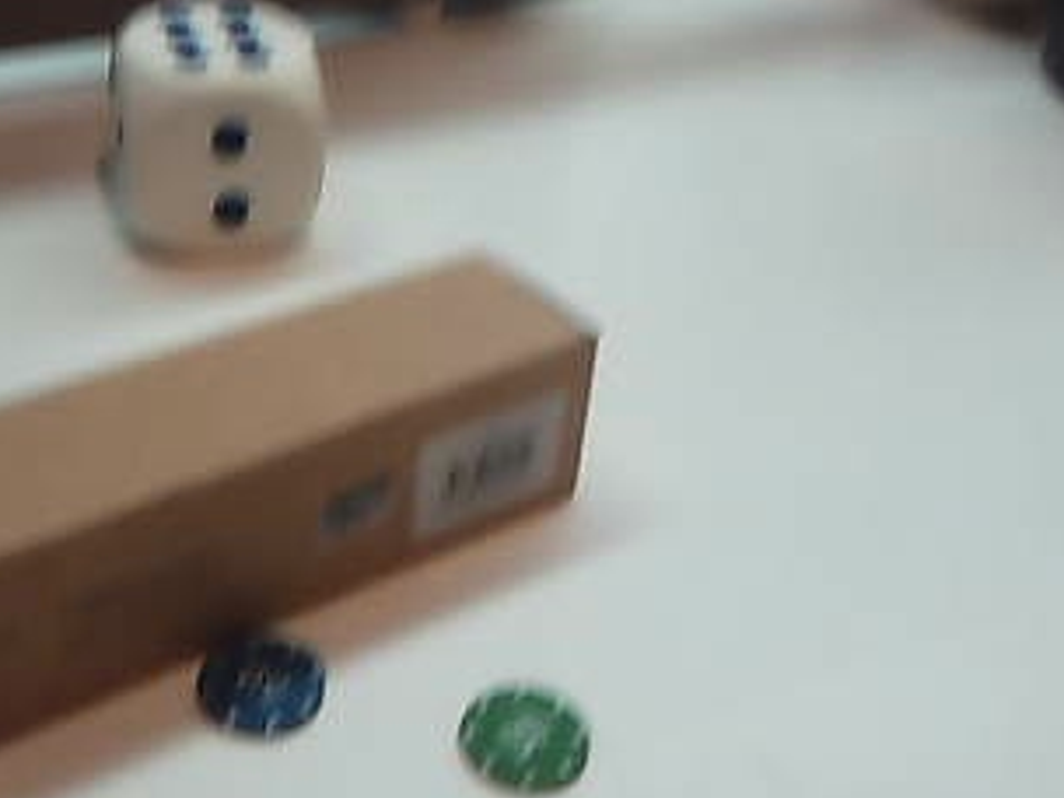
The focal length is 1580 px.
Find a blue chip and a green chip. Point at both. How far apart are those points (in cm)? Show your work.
Blue chip: pixel (260, 684), depth ≈ 47.4 cm
Green chip: pixel (526, 736), depth ≈ 46.7 cm
Difference across the image ≈ 8.0 cm
Depth difference = 47.4 − 46.7 = 0.7 cm
Distance = √(difference across the image² + depth difference²) = √(8.0² + 0.7²) = 8.0 cm
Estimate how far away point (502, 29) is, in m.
0.892
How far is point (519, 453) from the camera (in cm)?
53.0
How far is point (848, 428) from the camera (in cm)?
60.5
